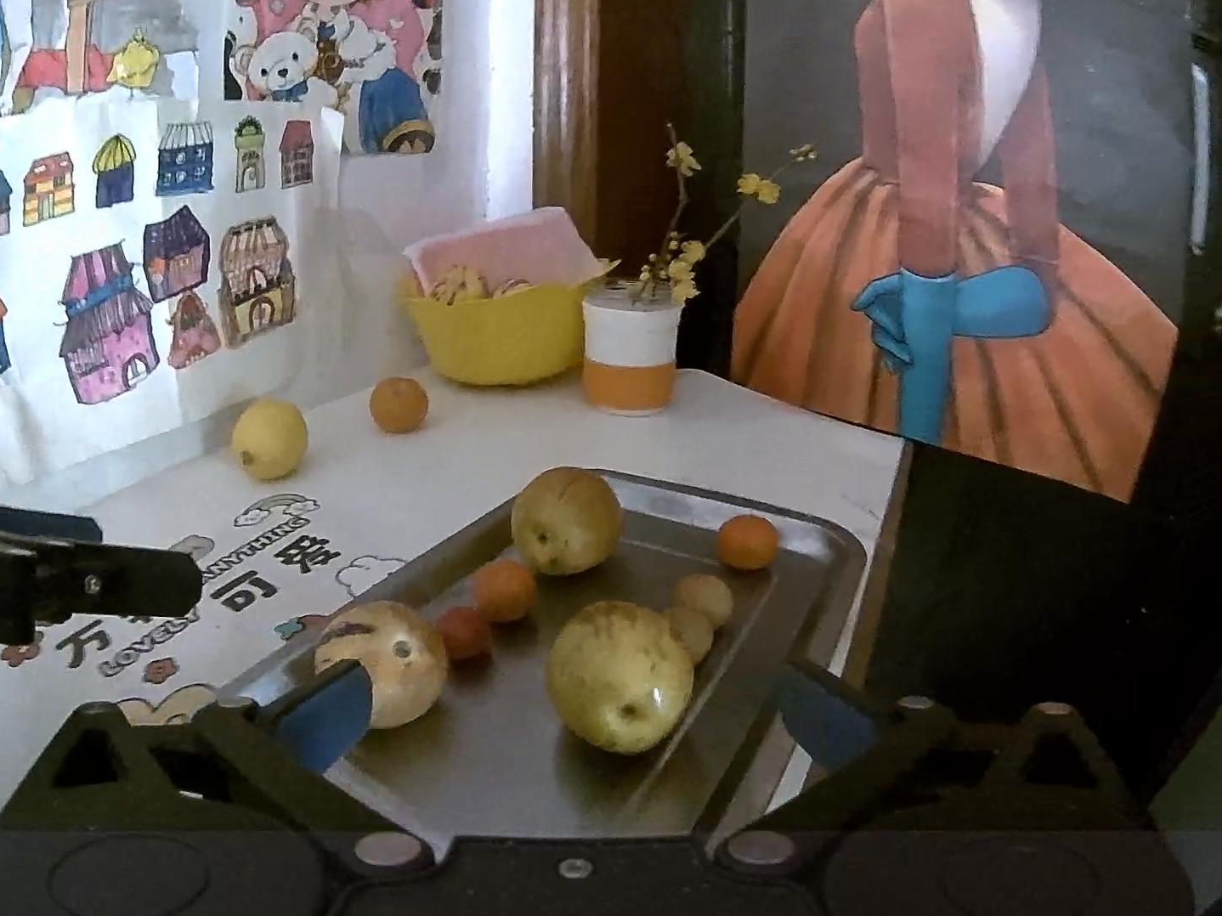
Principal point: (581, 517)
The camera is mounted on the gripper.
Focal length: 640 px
Q1. With axes x right, y down, z forward, give the vector in cm that goes from the camera to the yellow pear.
A1. (1.5, 5.2, 19.6)

Q2. x, y, z in cm of the lemon relative to the camera (x right, y down, z forward)?
A2. (-20.9, -5.0, 39.7)

